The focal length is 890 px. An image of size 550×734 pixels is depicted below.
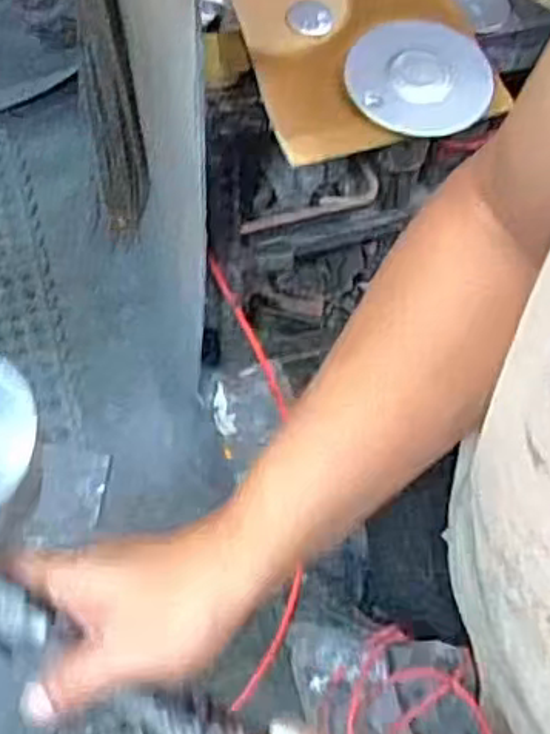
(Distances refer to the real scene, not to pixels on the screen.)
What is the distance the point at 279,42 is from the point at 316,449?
1.946ft

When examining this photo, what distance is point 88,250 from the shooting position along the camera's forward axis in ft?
5.31

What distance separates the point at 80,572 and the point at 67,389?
1.07 metres

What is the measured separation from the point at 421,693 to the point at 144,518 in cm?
48.0

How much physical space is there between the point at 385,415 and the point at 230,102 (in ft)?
1.70

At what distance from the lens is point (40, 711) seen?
46.0 centimetres

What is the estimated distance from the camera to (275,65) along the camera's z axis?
905 millimetres

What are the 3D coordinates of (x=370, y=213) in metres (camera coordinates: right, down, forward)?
(0.126, -0.205, 1.178)

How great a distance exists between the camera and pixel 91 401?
150.7 cm

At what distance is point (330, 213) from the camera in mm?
1160

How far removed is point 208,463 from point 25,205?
581 mm

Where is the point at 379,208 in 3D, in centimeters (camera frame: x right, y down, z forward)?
(13.8, -21.1, 117.6)

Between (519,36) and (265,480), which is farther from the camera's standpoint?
(519,36)

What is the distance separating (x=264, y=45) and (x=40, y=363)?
0.79 metres

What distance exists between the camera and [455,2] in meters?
0.98

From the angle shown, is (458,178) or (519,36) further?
(519,36)

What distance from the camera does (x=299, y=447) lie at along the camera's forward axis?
46.8 centimetres

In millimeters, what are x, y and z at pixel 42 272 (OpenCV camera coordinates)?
(-425, -172, 1583)

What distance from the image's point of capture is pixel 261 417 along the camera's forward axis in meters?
1.50

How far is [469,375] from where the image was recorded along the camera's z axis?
1.507ft
